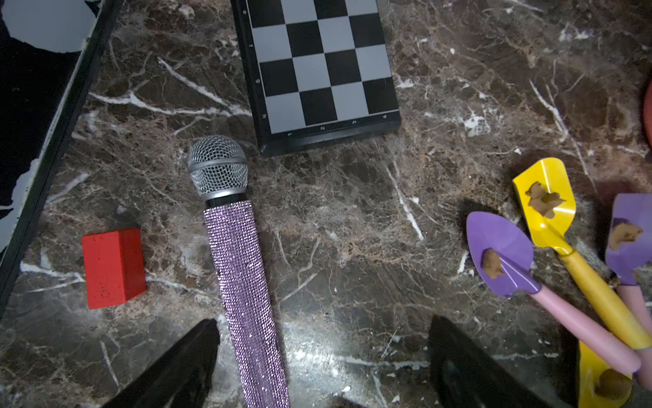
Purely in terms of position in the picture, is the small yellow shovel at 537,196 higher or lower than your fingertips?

higher

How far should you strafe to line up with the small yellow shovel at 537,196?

right by 24 cm

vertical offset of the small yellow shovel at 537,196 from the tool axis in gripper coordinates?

down by 3 cm

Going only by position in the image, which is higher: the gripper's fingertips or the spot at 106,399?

the gripper's fingertips

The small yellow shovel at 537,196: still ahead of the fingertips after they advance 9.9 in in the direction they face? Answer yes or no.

no

